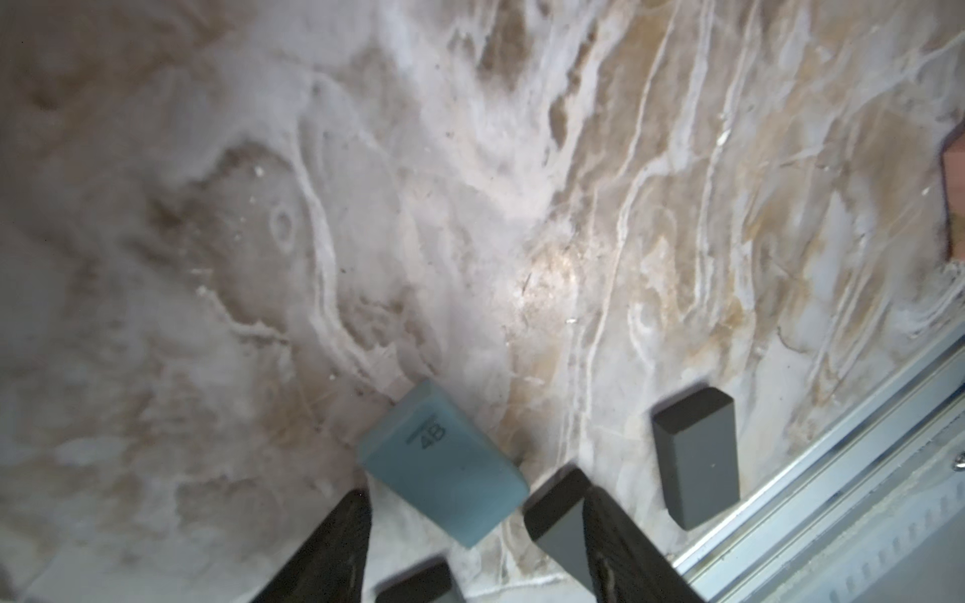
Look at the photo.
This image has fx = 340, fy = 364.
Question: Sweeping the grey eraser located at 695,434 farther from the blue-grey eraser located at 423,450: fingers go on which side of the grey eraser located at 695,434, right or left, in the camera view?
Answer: Left.

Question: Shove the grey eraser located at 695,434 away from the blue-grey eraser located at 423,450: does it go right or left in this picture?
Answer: Right.

